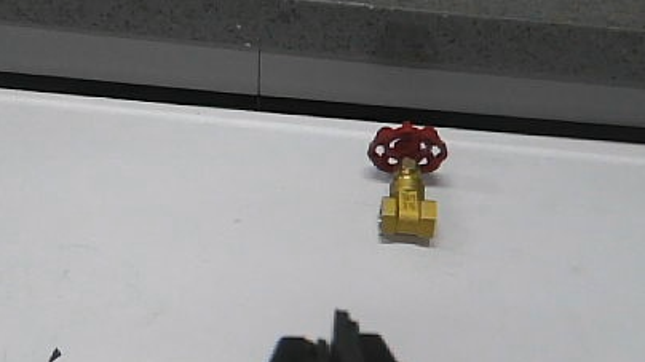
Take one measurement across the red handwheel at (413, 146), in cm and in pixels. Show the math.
Actual span ≈ 5.0 cm
Edge pixels: (369, 146), (446, 146)
Apparent span = 446 - 369 = 77 px
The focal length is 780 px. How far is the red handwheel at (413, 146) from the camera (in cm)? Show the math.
Distance = focal length · actual span / apparent span = 780 · 5.0 / 77 = 50.6 cm
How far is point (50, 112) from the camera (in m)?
0.561
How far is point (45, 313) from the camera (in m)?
0.430
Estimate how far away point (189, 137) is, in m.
0.551
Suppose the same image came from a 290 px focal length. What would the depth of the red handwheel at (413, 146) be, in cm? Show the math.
Distance = focal length · actual span / apparent span = 290 · 5.0 / 77 = 18.8 cm
